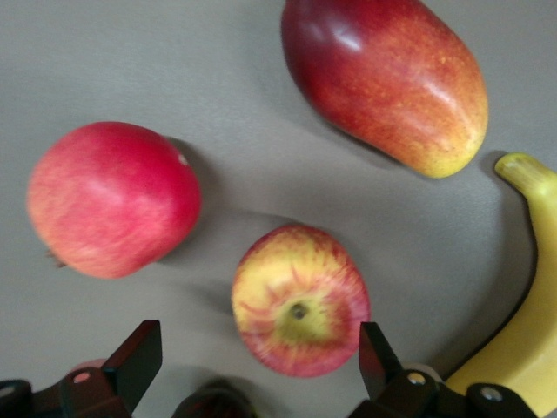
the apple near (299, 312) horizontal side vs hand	Right
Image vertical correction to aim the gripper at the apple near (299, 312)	Up
